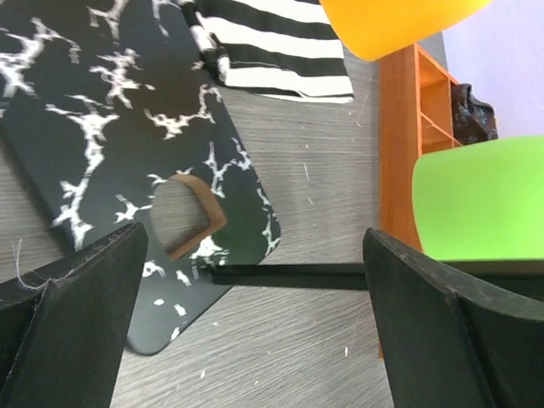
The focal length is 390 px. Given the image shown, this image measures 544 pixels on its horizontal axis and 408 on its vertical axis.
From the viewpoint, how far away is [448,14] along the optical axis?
0.189m

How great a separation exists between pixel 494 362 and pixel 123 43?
0.785 feet

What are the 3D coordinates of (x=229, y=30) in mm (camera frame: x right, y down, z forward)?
(-33, -133, 297)

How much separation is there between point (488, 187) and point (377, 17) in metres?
0.106

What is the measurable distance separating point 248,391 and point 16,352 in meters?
0.246

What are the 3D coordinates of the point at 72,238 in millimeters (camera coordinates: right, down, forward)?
(-102, 18, 199)

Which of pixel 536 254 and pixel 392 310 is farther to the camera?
pixel 536 254

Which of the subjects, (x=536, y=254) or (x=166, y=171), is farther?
(x=166, y=171)

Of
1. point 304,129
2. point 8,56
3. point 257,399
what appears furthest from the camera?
point 304,129

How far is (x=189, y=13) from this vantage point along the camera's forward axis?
27.0cm

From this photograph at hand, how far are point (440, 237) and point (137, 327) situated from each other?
180mm

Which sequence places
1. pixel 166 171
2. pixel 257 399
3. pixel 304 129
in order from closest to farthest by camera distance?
pixel 166 171, pixel 257 399, pixel 304 129

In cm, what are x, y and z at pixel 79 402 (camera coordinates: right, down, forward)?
(-4.8, 4.9, 9.7)

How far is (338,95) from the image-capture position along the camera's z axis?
0.393 m

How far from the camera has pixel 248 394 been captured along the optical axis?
11.33 inches

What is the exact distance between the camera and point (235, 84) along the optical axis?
0.300 metres

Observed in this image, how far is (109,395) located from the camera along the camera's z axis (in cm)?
11.7

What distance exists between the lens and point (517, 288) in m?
0.140

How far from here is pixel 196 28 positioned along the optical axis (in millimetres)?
271

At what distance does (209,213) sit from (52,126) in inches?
4.47

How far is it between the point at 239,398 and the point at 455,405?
229 mm

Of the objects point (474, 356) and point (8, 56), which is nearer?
point (474, 356)

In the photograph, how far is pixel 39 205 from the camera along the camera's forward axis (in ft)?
0.657
